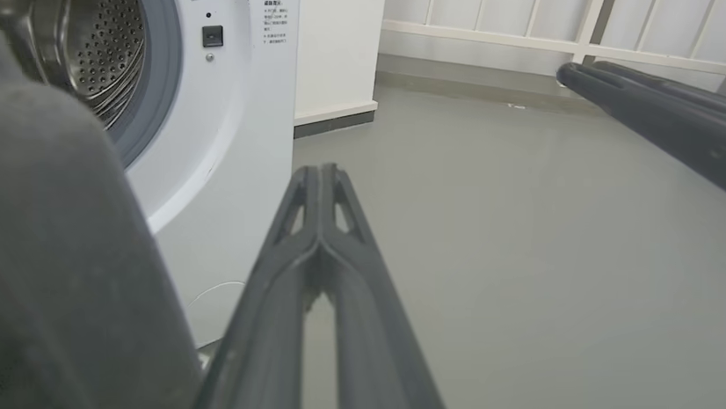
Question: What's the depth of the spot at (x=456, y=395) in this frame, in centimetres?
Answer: 67.3 cm

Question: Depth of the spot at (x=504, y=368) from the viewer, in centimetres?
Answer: 72.4 cm

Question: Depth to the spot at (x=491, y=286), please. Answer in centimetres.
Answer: 86.9 cm

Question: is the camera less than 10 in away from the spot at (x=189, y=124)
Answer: nope

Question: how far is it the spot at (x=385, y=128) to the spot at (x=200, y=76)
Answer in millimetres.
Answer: 970 mm

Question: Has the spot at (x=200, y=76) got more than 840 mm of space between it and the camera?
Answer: nope

